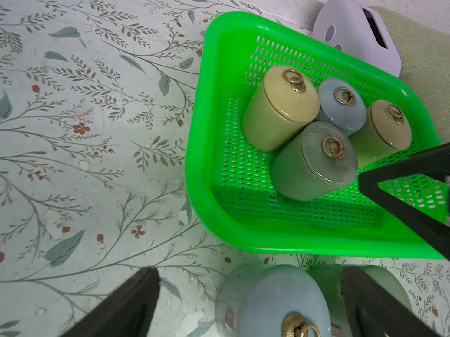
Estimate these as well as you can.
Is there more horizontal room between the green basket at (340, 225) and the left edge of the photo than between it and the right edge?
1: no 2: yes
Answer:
2
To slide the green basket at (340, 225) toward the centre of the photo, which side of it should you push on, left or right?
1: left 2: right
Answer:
2
